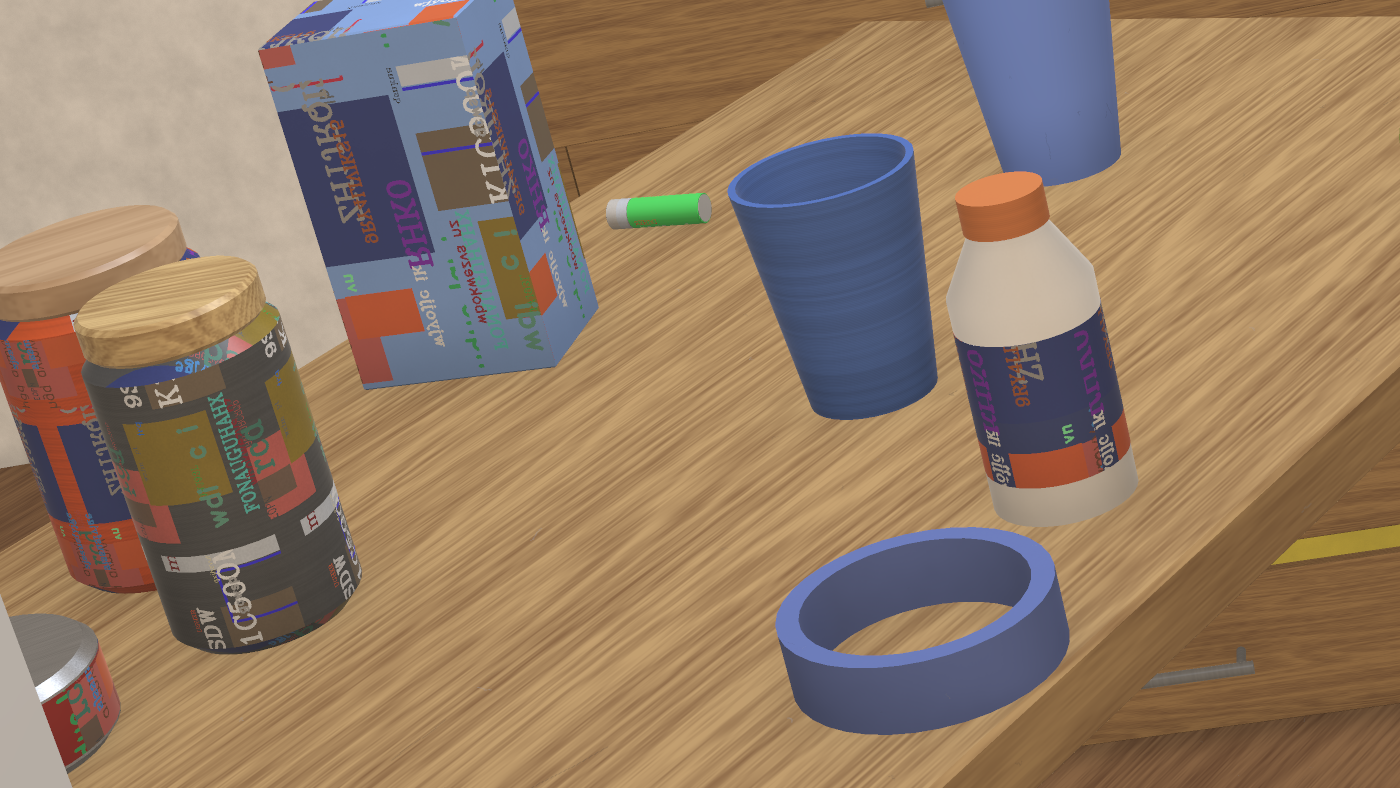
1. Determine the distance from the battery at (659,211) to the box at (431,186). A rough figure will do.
17cm
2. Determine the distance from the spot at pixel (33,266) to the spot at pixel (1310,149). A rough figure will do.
54cm
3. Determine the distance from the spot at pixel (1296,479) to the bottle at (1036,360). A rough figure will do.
11cm
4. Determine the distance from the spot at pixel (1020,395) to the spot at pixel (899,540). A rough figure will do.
7cm
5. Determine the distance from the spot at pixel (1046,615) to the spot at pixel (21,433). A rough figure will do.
44cm
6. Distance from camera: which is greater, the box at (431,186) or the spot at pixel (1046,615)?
The box at (431,186)
